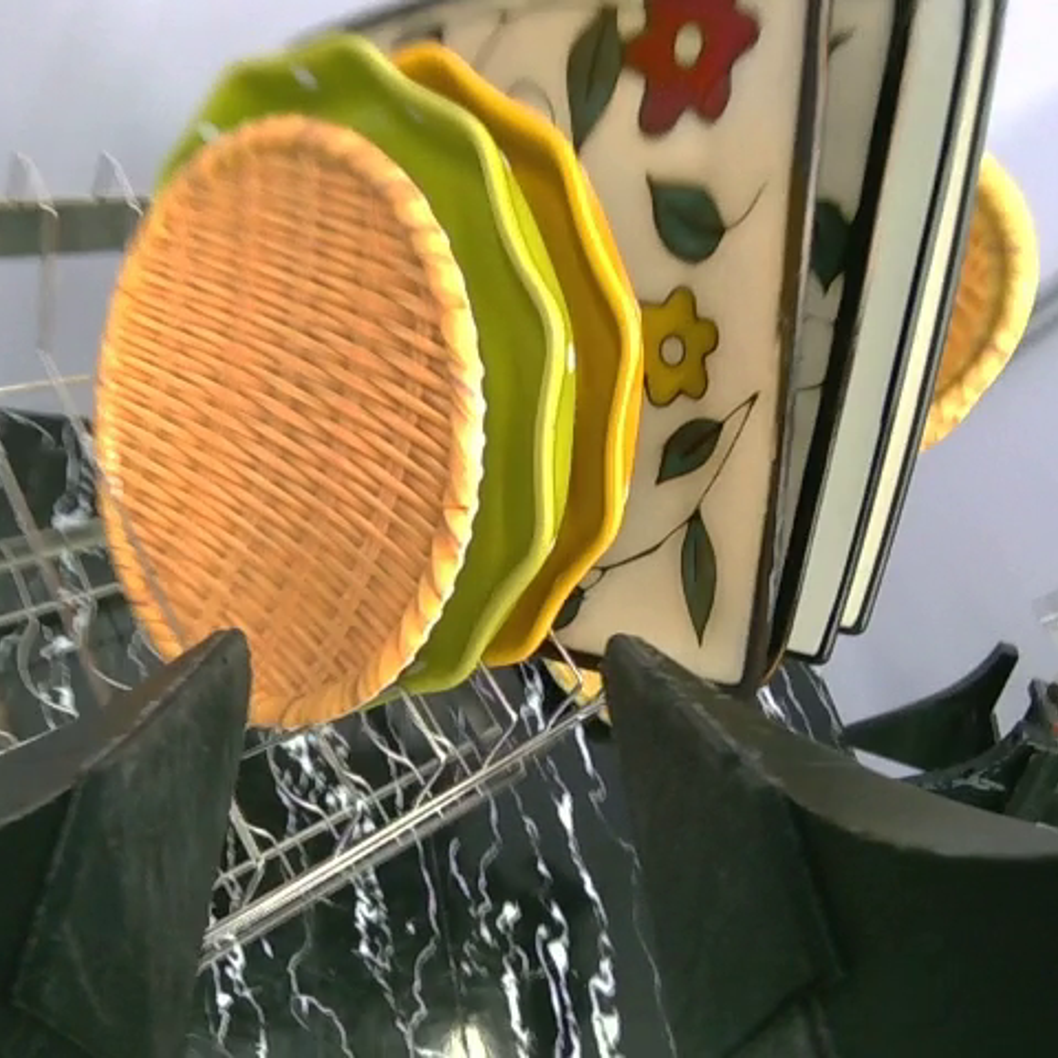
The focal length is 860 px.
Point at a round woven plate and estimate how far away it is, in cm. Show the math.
Position in the image: (292, 406)
Opposite edges: (289, 117), (289, 726)
Size in the image = 726 - 117 = 609 px
True size ≈ 17.0 cm
Depth = focal length × true size / size in the image = 860 × 17.0 / 609 = 24.0 cm
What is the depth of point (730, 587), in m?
0.25
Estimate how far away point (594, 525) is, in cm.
22.8
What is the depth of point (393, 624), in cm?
22.4
